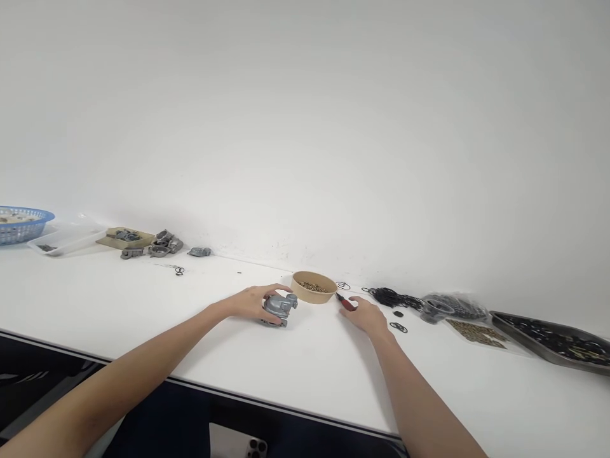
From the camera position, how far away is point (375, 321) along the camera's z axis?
1.577ft

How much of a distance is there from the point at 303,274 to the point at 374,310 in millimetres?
253

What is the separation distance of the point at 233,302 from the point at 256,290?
60mm

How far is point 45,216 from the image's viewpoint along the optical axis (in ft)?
1.686

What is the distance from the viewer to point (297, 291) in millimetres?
588

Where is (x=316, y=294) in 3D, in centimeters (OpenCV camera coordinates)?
(3.1, 26.3, 61.5)

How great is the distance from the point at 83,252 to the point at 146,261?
19.9cm

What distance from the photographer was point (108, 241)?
57.2 cm

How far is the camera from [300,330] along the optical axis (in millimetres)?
457

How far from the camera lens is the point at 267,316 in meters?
0.397

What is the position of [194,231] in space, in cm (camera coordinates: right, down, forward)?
(-46.3, 1.4, 76.2)

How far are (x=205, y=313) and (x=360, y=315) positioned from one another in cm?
36.4

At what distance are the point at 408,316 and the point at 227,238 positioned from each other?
696mm

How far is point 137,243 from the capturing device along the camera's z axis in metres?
0.615

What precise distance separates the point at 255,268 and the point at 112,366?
505mm

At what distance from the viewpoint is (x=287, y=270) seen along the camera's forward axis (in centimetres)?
76.5

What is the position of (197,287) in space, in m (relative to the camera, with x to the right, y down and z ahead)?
(-0.310, 0.223, 0.520)

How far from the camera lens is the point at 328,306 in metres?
0.602
